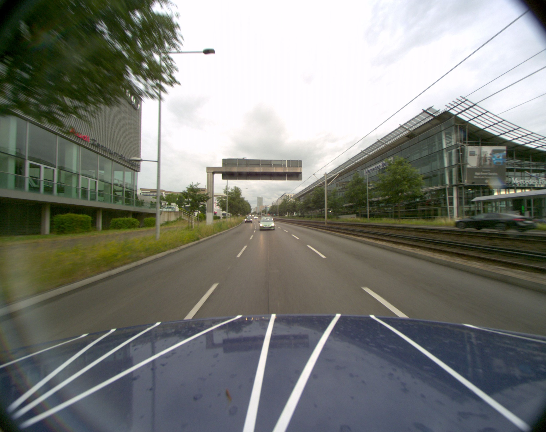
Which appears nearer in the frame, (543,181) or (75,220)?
(75,220)

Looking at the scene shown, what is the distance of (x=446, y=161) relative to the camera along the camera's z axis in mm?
37313

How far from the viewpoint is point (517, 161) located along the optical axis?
37868mm

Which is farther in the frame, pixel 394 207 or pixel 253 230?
pixel 394 207

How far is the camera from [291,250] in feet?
29.3

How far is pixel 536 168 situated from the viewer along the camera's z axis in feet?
128

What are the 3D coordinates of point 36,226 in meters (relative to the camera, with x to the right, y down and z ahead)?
(-20.29, 0.73, 16.39)

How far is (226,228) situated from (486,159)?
1924 inches

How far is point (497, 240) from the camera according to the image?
840cm

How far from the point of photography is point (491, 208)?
3833 cm

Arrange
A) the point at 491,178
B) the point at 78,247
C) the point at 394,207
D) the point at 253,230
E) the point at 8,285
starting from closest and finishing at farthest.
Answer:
1. the point at 8,285
2. the point at 78,247
3. the point at 253,230
4. the point at 491,178
5. the point at 394,207

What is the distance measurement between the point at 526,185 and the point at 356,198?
31672 millimetres

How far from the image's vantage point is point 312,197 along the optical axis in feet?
221

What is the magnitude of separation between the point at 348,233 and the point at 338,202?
42254 millimetres

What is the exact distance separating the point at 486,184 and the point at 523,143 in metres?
10.5

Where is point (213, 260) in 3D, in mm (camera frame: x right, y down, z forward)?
(-2447, 1695, 7762)

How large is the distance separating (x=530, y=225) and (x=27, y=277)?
931 inches

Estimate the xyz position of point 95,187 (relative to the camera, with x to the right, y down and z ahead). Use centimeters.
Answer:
(-2130, -365, 2292)

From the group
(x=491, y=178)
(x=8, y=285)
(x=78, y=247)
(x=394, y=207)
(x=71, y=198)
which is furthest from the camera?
(x=394, y=207)

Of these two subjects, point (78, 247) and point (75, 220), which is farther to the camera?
point (75, 220)

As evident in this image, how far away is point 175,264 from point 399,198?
35.8 meters

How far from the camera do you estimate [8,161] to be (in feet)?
48.6

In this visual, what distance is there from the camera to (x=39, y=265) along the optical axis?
17.9ft
